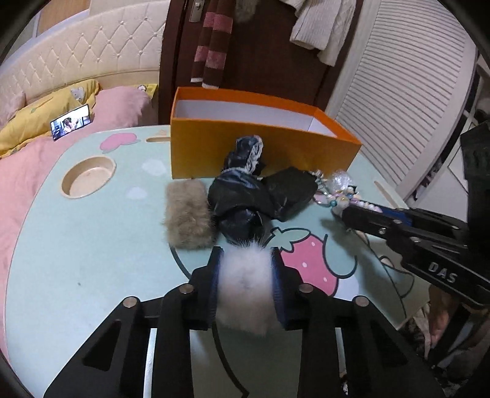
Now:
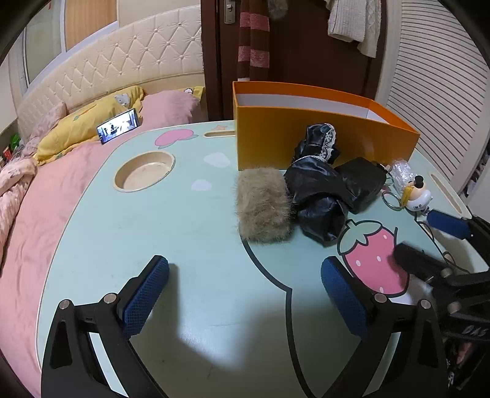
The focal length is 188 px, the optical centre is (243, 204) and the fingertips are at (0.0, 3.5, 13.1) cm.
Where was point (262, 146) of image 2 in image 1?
[194, 157]
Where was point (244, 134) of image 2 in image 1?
[177, 145]
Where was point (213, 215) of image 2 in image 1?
[145, 223]
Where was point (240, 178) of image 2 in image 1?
[166, 190]
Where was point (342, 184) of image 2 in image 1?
[265, 195]
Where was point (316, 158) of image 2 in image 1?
[240, 171]
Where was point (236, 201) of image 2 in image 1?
[163, 211]
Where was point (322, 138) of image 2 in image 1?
[249, 151]
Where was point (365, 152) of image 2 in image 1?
[300, 161]
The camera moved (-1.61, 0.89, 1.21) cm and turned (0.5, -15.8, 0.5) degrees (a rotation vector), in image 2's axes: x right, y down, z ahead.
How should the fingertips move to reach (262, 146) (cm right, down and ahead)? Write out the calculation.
In image 1: (194, 157)
Lens distortion: too large to triangulate
Depth ≈ 16.5 cm
Right of the camera ≈ 1.7 cm
Down from the camera ≈ -5.3 cm
Offset = (right, down, depth) − fingertips = (1.7, -5.3, 16.5) − (0.0, 3.5, 13.1) = (1.7, -8.8, 3.4) cm
Between the fingers? no
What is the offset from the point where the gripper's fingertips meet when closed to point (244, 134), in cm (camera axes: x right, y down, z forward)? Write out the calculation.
In image 1: (177, 145)
Lens distortion: small
With the camera's turn undone = (177, 145) rotated by (-0.5, 15.8, -0.5) degrees = (231, 150)
Parallax in y = 150 − 134 = 16 px
Pixels from centre = 150 − 204 = -54 px
Depth = (focal length × move down − pixels from centre × move ahead) ÷ parallax = (188 × 0.89 − (-54) × 1.21) ÷ 16 = (167.32 − (-65.34)) ÷ 16 = 232.66 ÷ 16 = 14.5 cm
Right of the camera ≈ 0.1 cm
Down from the camera ≈ -5.7 cm
Offset = (right, down, depth) − fingertips = (0.1, -5.7, 14.5) − (0.0, 3.5, 13.1) = (0.1, -9.2, 1.4) cm
Between the fingers? no
